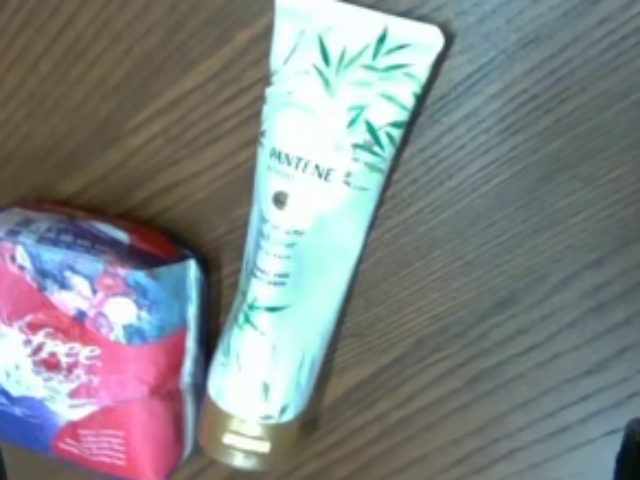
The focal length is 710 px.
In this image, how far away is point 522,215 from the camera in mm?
301

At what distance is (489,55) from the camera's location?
286 mm

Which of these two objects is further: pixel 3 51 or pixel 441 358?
pixel 3 51

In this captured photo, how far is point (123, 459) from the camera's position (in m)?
0.35

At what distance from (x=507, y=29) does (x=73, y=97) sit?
22.1 cm

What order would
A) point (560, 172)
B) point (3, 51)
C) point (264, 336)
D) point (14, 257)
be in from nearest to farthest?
point (560, 172), point (264, 336), point (14, 257), point (3, 51)

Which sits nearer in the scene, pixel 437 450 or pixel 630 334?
pixel 630 334

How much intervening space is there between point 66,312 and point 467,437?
7.70 inches

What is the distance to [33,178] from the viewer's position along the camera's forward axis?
1.281 ft

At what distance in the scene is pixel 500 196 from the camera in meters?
0.30

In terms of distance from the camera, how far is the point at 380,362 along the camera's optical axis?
1.134ft

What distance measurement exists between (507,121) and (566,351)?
10.3 cm

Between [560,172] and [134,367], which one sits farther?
[134,367]

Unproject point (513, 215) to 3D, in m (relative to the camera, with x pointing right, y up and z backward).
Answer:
(0.082, 0.010, -0.302)

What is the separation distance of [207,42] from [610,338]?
22.2 centimetres

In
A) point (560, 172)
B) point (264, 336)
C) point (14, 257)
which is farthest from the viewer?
point (14, 257)

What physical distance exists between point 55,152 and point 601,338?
286 mm

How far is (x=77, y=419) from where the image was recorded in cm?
34.2

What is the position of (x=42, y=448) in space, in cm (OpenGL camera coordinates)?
(-14.2, -10.6, -36.7)

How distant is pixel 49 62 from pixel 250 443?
21.9cm

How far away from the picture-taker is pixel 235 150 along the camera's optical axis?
0.34m

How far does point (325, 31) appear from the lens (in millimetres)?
291

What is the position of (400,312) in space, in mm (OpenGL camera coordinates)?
(37, -33, -334)
